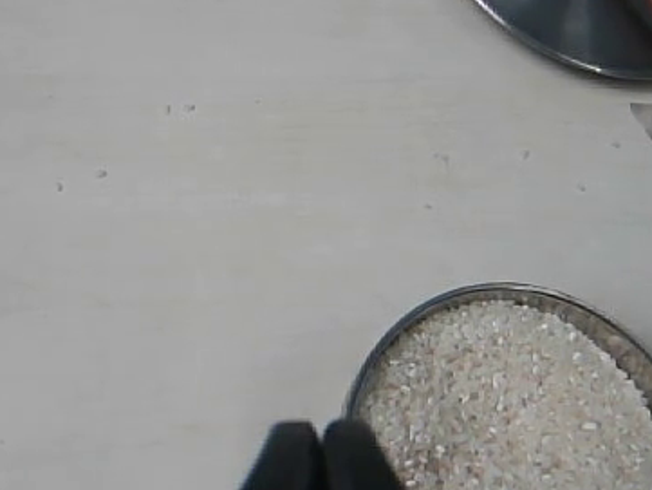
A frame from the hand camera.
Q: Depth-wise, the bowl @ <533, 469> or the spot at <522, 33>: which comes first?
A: the bowl @ <533, 469>
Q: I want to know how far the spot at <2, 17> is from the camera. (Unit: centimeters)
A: around 42.2 centimetres
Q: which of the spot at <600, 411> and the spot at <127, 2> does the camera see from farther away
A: the spot at <127, 2>
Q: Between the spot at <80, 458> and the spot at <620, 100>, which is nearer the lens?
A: the spot at <80, 458>
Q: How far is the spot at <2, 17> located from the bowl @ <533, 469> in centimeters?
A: around 31.3 centimetres
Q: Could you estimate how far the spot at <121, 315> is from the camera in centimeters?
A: around 37.7 centimetres
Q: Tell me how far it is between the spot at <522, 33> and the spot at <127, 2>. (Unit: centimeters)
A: around 20.2 centimetres
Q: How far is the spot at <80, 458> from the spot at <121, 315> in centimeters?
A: around 6.1 centimetres
